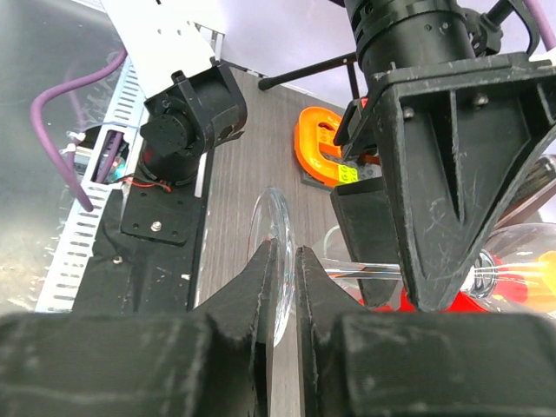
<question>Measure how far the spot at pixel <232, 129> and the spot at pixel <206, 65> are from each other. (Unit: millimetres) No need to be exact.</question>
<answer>They're about 63 millimeters apart.</answer>
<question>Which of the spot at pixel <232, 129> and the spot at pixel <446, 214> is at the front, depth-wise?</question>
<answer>The spot at pixel <446, 214>, I think.</answer>
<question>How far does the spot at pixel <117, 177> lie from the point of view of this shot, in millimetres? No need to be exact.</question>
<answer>It's 430 millimeters away.</answer>
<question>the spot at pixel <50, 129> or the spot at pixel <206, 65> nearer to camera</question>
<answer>The spot at pixel <206, 65>.</answer>
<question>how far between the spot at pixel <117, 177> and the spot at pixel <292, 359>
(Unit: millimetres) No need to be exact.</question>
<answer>They're about 279 millimeters apart.</answer>
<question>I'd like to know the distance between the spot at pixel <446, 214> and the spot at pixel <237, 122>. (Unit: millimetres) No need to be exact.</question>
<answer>Estimated: 276 millimeters.</answer>
